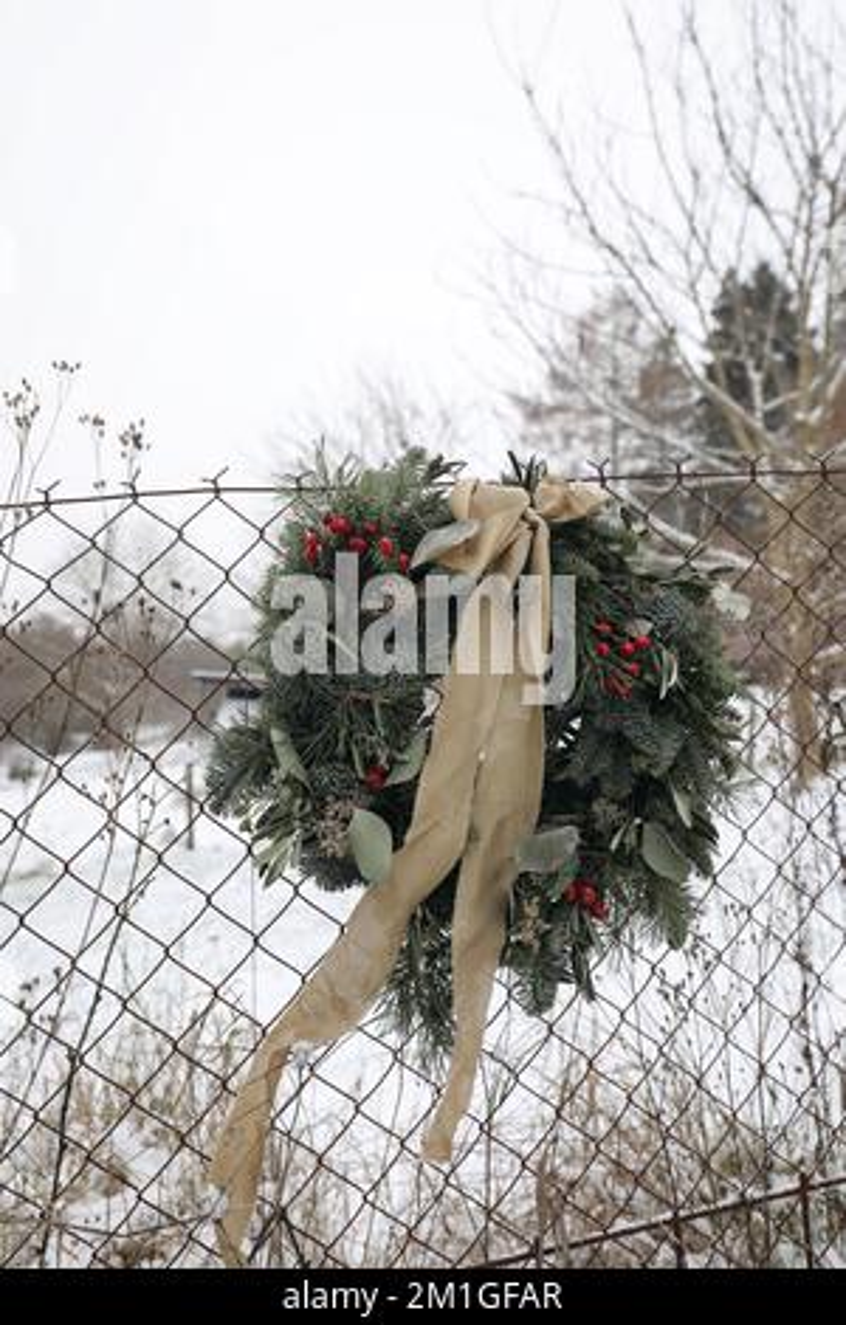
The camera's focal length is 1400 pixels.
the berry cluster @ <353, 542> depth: 117.8 cm
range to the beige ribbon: 117.5 cm
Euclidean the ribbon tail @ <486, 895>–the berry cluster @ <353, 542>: 32.2 cm
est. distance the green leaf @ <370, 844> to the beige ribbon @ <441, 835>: 6.7 cm
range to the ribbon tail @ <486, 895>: 120.2 cm
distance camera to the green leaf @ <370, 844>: 114.1 cm
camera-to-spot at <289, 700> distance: 117.8 cm
